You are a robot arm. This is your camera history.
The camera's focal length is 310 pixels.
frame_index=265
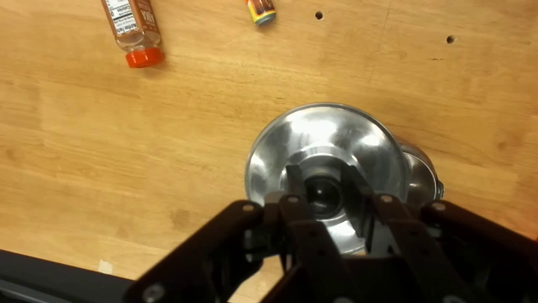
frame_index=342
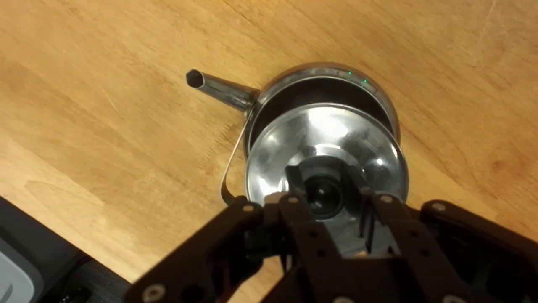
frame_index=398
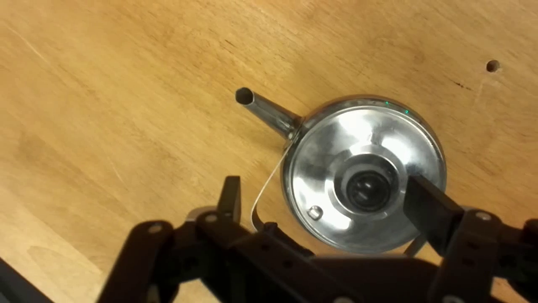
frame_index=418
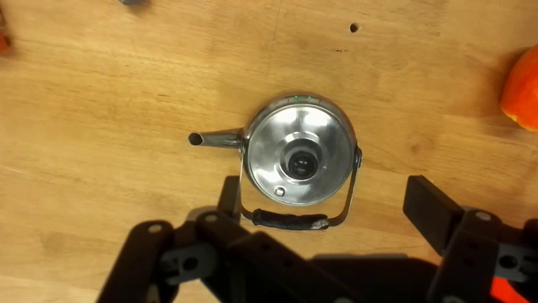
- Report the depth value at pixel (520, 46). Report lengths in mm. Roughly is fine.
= 323
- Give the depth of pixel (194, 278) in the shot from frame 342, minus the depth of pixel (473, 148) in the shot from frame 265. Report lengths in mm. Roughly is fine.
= -315
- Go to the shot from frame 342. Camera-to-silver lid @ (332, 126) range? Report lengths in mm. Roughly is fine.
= 175
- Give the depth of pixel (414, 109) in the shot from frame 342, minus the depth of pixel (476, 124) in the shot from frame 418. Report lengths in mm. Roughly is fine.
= -84
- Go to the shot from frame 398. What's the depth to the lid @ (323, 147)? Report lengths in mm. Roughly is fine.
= 193
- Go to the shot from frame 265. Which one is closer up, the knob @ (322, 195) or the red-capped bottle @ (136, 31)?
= knob
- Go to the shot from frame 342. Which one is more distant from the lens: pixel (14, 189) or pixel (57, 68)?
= pixel (14, 189)
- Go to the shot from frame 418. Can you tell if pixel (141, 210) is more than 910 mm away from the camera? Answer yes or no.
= no
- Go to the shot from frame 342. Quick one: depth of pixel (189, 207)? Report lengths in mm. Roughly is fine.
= 317
